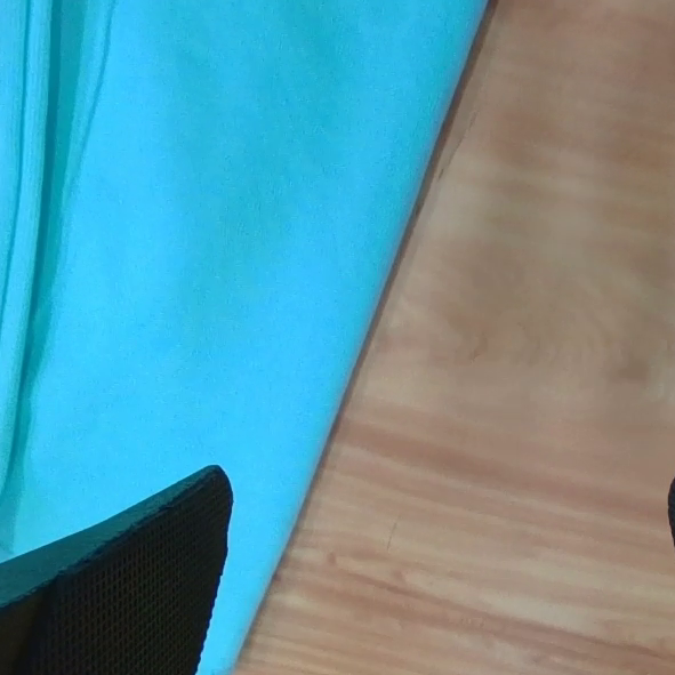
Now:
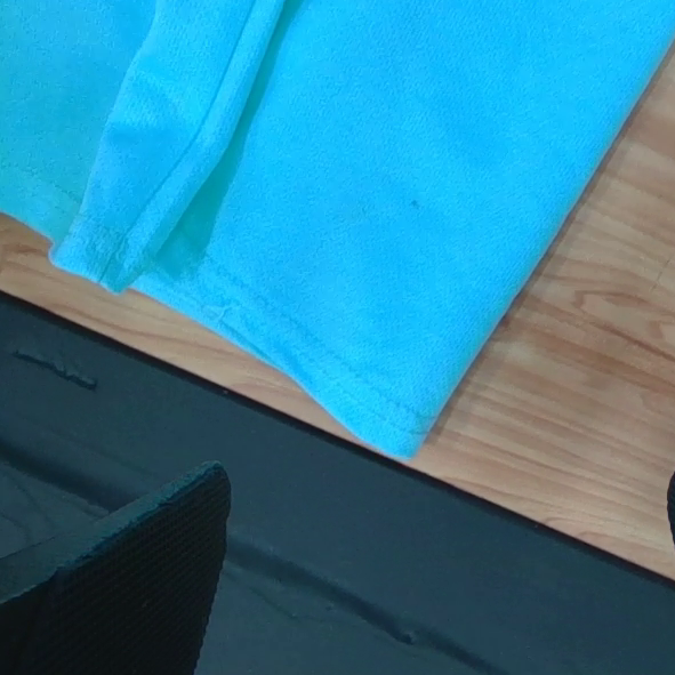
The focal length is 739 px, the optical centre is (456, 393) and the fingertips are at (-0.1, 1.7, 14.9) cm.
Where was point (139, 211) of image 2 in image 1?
out of view
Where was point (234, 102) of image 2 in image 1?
out of view
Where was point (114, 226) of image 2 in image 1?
out of view
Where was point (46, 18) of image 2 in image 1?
out of view
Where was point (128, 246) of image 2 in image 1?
out of view
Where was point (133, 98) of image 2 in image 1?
out of view
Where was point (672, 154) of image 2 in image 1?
[377, 450]
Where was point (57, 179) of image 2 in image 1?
out of view
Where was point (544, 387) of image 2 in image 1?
[321, 624]
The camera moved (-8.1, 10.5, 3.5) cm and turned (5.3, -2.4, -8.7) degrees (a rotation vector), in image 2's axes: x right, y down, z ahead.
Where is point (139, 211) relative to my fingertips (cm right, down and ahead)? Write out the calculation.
Same point in image 1: out of view, so can't triangulate
Depth ≈ 21.5 cm
Right of the camera = (x - centre x) × depth / focal length = (139 - 456) × 21.5 / 739 = -9.2 cm
Down from the camera = (y - centre y) × depth / focal length = (211 - 393) × 21.5 / 739 = -5.3 cm
Offset = (right, down, depth) - fingertips = (-9.2, -5.3, 21.5) - (-0.1, 1.7, 14.9) = (-9.1, -7.0, 6.6) cm
Between the fingers? no
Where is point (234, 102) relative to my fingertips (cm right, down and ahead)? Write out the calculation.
Same point in image 1: out of view, so can't triangulate
Depth ≈ 21.6 cm
Right of the camera = (x - centre x) × depth / focal length = (234 - 456) × 21.6 / 739 = -6.5 cm
Down from the camera = (y - centre y) × depth / focal length = (102 - 393) × 21.6 / 739 = -8.5 cm
Offset = (right, down, depth) - fingertips = (-6.5, -8.5, 21.6) - (-0.1, 1.7, 14.9) = (-6.4, -10.2, 6.7) cm
Between the fingers? no
